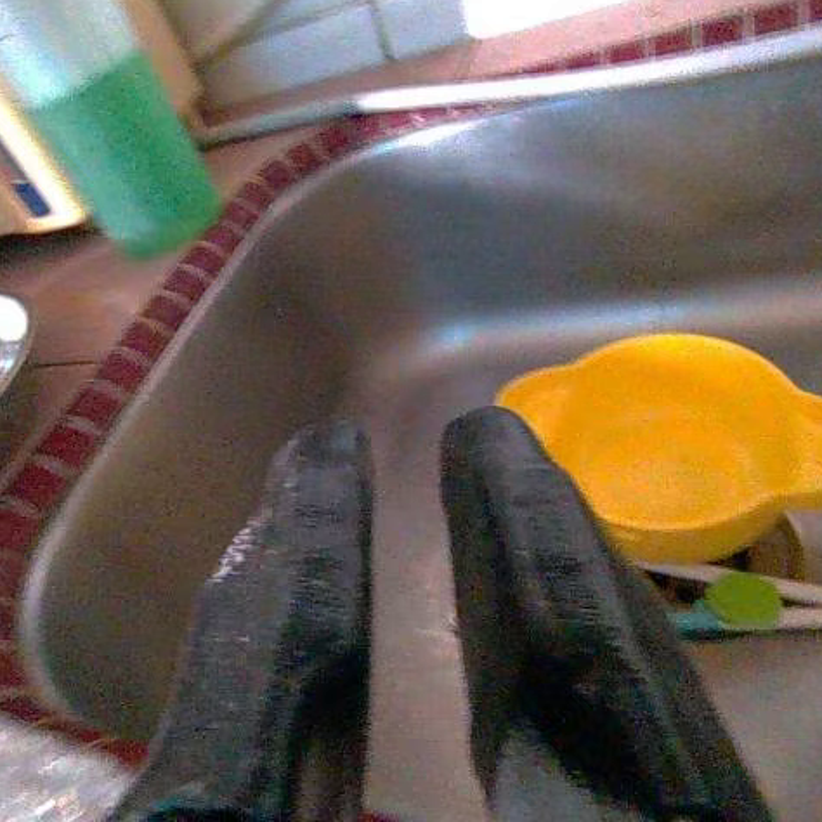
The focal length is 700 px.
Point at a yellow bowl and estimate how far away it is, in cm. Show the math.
Pixel: (691, 441)
Edges: (645, 335), (746, 548)
Apparent span = sqrt((746 - 645)**2 + (548 - 335)**2) = 236 px
Actual span ~ 10.0 cm
Distance from the camera = focal length * actual span / apparent span = 700 * 10.0 / 236 = 29.7 cm
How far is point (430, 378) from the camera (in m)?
0.419
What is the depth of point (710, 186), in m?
0.321
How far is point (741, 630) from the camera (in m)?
0.275
